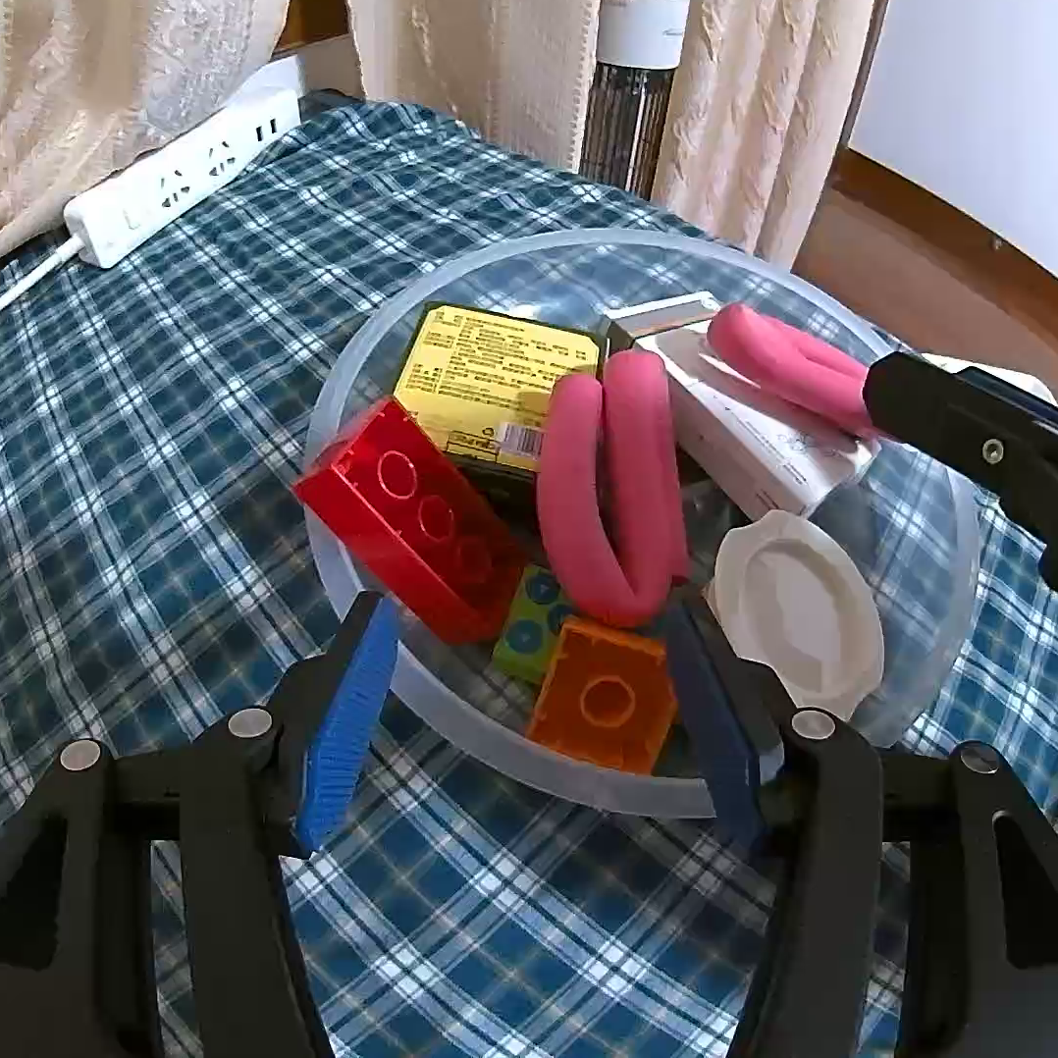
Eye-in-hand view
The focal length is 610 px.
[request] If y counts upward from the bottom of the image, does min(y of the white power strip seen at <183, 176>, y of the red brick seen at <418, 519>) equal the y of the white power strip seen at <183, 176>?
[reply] no
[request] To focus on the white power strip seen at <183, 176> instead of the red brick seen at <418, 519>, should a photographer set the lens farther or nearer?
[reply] farther
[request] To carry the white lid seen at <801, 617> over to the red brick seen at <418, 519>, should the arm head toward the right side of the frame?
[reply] no
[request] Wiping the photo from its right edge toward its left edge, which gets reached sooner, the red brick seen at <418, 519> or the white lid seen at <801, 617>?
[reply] the white lid
